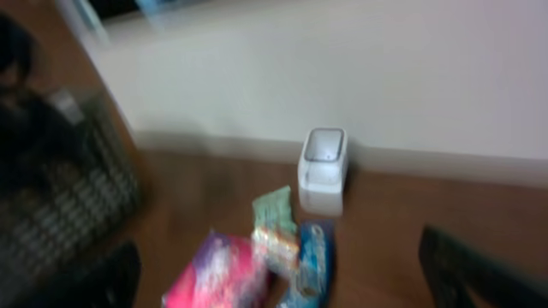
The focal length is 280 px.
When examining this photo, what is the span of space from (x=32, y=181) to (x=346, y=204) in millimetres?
491

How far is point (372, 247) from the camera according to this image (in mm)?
433

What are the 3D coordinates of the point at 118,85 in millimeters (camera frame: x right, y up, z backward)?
(-513, 228, -927)

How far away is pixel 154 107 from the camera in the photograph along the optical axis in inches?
35.92

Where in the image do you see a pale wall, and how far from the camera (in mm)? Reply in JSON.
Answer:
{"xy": [342, 68], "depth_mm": 548}

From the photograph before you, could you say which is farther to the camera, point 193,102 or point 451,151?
point 193,102

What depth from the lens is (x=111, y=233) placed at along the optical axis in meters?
0.602

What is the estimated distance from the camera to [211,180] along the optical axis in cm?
67.1

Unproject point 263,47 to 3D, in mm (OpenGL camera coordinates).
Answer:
(-18, 228, -599)

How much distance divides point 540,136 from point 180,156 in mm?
794

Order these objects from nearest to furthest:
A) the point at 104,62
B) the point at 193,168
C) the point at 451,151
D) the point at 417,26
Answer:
the point at 417,26 < the point at 451,151 < the point at 193,168 < the point at 104,62

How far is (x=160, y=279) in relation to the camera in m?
0.478

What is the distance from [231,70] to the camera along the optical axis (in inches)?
26.67

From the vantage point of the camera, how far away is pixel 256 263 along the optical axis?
397 millimetres

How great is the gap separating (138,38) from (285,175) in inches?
21.88

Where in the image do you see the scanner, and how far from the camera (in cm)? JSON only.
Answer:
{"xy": [324, 167], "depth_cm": 51.9}

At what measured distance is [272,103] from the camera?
2.222 feet

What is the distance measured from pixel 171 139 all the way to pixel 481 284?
0.920 meters

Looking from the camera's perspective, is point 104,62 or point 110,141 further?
point 104,62
